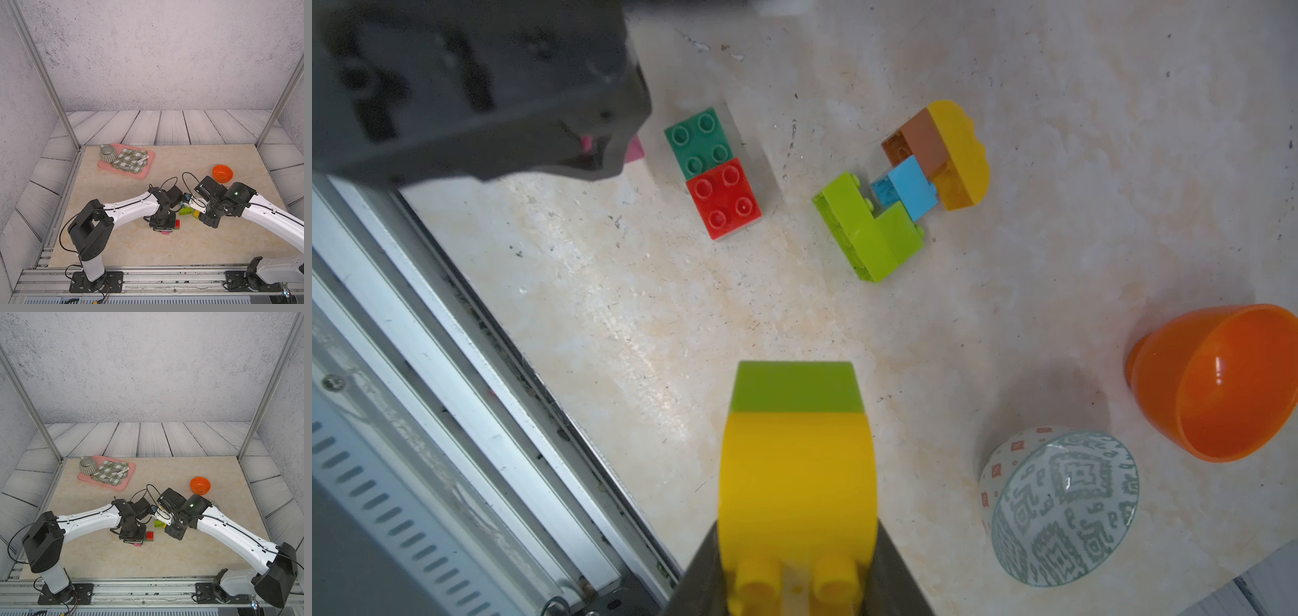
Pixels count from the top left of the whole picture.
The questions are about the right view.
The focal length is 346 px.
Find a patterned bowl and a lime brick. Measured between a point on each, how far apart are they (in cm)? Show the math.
Patterned bowl: pixel (1059, 506), depth ≈ 27.9 cm
Lime brick: pixel (794, 386), depth ≈ 8.9 cm
Difference in the image plane ≈ 24.3 cm
Depth difference = 27.9 − 8.9 = 19.0 cm
Straight-line distance = √(difference in the image plane² + depth difference²) = √(24.3² + 19.0²) = 30.8 cm
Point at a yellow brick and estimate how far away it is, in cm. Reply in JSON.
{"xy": [798, 480], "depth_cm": 7.2}
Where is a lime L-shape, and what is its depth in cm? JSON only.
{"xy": [866, 229], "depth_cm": 20.9}
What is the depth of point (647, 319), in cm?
23.2
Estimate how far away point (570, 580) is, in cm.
26.0
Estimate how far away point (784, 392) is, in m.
0.087
